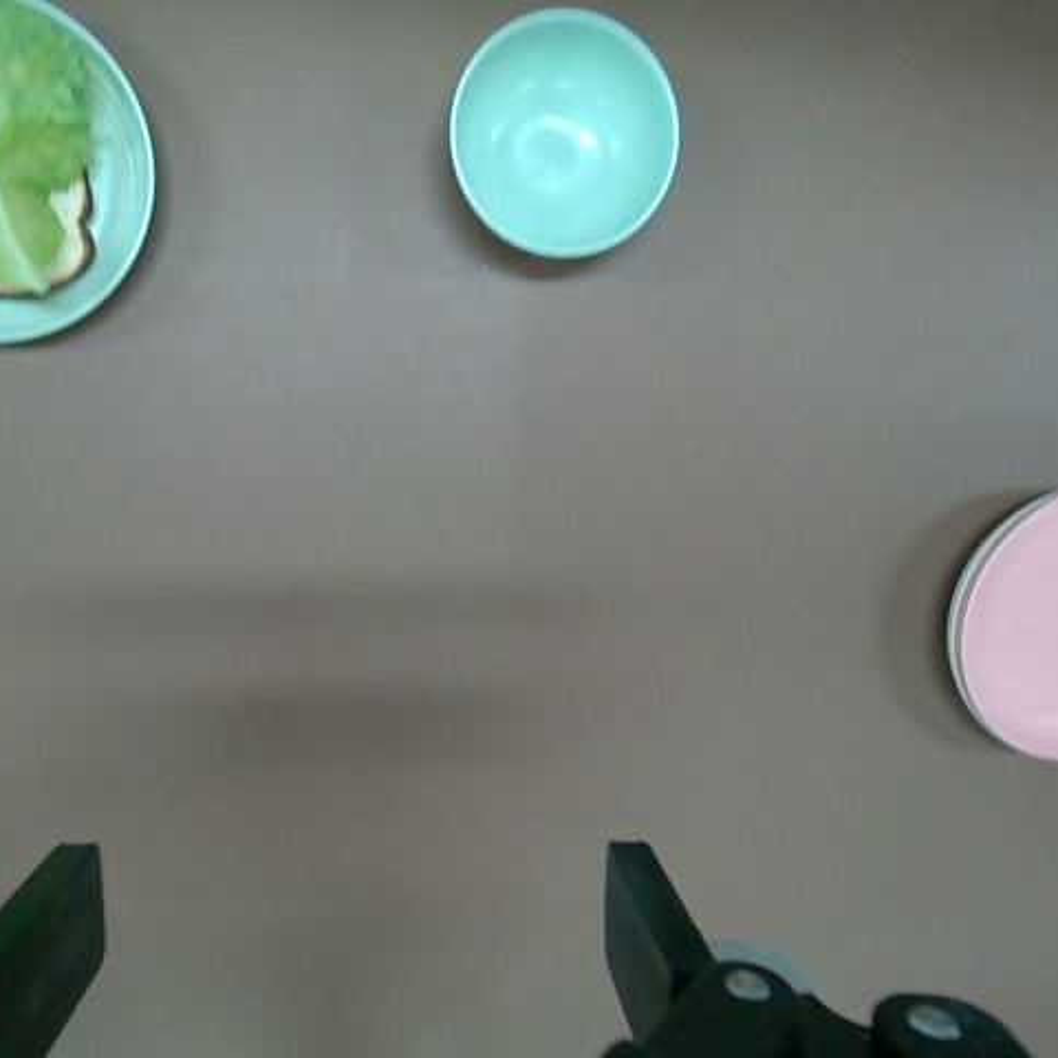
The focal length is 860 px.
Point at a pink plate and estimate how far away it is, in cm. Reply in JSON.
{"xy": [1043, 629], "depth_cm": 60.0}
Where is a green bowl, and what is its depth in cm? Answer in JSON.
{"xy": [563, 133], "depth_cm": 52.9}
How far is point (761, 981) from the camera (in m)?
0.103
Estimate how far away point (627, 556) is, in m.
0.582
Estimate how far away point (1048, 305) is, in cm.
57.7
